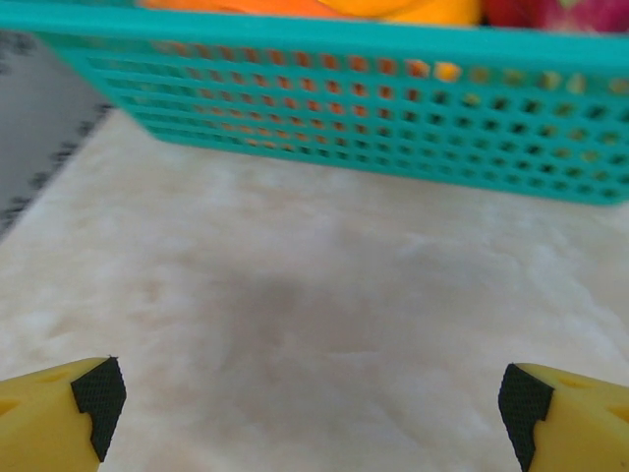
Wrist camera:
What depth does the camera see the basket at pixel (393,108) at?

Measured from the camera, the basket at pixel (393,108) is 6.2 inches away.

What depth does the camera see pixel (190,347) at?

Measured from the camera, pixel (190,347) is 7.2 inches away.

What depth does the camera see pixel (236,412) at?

Measured from the camera, pixel (236,412) is 6.5 inches away.

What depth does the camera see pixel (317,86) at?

Measured from the camera, pixel (317,86) is 6.2 inches away.

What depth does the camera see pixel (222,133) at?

Measured from the camera, pixel (222,133) is 8.6 inches away.

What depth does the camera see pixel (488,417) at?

Measured from the camera, pixel (488,417) is 6.1 inches away.

